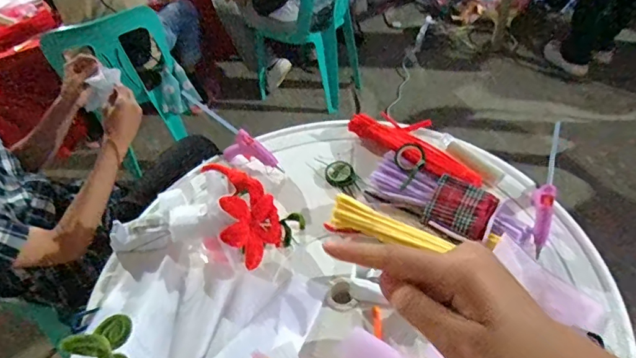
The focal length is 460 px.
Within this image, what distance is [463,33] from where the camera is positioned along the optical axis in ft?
7.954

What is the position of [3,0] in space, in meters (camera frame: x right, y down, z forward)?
(-1.363, -0.775, 2.010)

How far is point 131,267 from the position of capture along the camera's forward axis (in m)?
0.833

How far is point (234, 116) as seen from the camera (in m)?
2.333

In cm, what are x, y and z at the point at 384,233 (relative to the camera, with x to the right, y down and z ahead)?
(11.5, 9.5, 80.9)

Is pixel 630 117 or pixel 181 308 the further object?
pixel 630 117

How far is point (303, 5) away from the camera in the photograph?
6.042 feet

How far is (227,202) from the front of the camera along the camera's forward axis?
0.737 metres

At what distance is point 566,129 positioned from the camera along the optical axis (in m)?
1.850

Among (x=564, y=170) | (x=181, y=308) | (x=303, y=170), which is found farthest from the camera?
(x=564, y=170)

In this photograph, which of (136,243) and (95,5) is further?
(95,5)

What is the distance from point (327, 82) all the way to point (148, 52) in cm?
77.1

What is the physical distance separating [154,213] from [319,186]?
1.042 feet

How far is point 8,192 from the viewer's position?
951 mm

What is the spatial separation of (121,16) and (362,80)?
1.134 m

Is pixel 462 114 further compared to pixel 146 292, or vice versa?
pixel 462 114

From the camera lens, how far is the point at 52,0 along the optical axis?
157.7 cm

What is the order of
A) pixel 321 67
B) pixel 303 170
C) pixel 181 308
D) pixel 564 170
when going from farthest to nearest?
pixel 321 67, pixel 564 170, pixel 303 170, pixel 181 308

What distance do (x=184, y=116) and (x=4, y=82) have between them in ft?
2.399

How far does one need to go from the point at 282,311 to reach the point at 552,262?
452 mm

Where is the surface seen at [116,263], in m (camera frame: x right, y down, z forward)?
(-0.364, 0.153, 0.839)

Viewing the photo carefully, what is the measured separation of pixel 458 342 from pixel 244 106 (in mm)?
2156

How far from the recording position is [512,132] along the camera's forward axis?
192.7cm
